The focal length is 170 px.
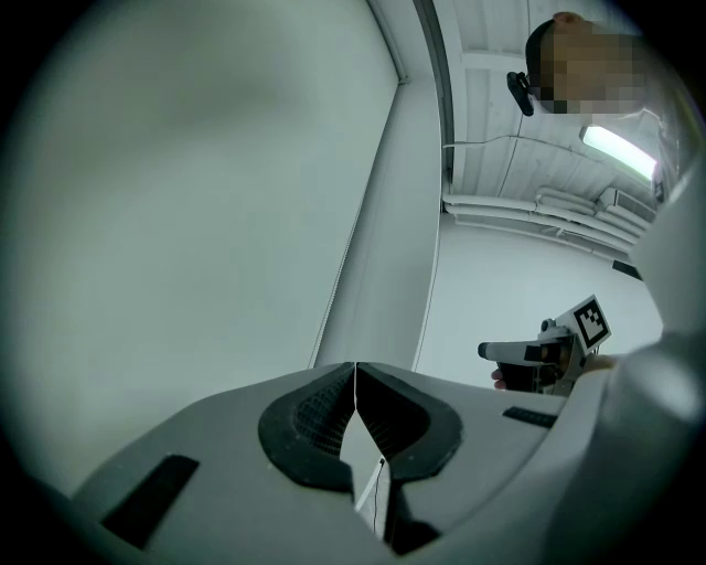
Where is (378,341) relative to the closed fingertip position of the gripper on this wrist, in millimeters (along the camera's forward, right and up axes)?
(239, 47, -77)

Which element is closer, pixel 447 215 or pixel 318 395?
pixel 318 395

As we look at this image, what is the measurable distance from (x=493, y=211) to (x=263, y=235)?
2088mm

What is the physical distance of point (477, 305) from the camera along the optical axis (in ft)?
4.90

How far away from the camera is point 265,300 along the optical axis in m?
0.22

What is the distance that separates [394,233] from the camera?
40.4 cm

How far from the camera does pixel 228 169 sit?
0.477 ft

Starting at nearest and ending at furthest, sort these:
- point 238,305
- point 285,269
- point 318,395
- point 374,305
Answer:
1. point 318,395
2. point 238,305
3. point 285,269
4. point 374,305

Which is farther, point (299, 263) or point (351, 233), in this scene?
point (351, 233)

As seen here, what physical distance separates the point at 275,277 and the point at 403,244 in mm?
292

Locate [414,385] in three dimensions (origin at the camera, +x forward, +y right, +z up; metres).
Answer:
(0.071, 0.030, -0.051)

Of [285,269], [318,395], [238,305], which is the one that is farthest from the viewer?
[285,269]

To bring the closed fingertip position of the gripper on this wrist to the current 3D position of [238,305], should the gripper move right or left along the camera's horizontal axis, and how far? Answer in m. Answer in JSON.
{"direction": "left", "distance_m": 0.154}

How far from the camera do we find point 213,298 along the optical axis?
157mm

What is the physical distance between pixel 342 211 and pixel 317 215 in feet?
0.30

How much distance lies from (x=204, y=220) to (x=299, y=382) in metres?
0.19

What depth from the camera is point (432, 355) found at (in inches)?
59.64

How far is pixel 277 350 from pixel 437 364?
1.71 m

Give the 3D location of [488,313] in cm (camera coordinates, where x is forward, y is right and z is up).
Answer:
(142.5, 137.9, -33.2)

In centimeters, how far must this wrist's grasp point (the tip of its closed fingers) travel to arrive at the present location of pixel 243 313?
17.5

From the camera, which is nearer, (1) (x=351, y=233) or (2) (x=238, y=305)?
(2) (x=238, y=305)

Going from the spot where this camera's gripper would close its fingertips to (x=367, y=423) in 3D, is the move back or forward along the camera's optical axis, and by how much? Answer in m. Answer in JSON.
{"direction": "back", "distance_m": 0.022}

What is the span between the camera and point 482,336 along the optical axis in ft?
4.55

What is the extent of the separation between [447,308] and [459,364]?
1.924 ft

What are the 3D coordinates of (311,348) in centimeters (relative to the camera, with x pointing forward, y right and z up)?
(33.2, -8.8, -14.0)

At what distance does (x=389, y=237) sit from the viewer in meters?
0.41

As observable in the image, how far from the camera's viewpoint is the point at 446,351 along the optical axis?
1480mm
